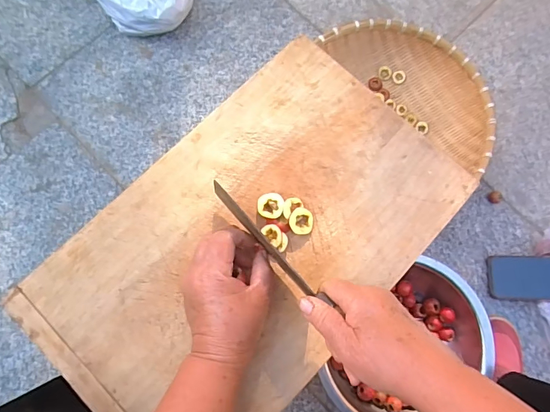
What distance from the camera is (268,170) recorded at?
1.519 feet

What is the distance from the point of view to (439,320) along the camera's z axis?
69.7cm

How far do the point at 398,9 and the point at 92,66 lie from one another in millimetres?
645

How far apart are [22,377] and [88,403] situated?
38.1cm

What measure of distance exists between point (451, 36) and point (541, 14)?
216 millimetres

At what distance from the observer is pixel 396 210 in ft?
1.51

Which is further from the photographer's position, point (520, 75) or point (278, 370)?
point (520, 75)

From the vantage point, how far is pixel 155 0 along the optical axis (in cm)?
75.3

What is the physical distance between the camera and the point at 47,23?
849 millimetres

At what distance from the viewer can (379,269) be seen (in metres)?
0.44

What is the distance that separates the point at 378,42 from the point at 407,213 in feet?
1.51

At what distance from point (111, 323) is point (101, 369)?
4.5cm

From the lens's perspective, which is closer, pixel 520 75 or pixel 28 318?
pixel 28 318

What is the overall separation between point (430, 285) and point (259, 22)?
2.037 ft

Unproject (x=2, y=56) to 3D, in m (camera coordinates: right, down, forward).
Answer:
(-0.559, -0.307, 0.829)

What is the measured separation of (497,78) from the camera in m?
0.84

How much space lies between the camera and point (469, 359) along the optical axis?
2.234 ft

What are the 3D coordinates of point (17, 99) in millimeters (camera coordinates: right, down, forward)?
(-513, -213, 805)

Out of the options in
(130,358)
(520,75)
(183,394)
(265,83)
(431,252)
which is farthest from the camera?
(520,75)

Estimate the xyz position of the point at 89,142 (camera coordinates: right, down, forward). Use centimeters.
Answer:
(-36.1, -12.4, 78.6)

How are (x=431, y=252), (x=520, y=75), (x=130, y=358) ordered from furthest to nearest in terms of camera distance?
(x=520, y=75), (x=431, y=252), (x=130, y=358)

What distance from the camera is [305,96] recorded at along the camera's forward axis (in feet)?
1.58

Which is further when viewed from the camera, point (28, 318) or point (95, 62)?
point (95, 62)
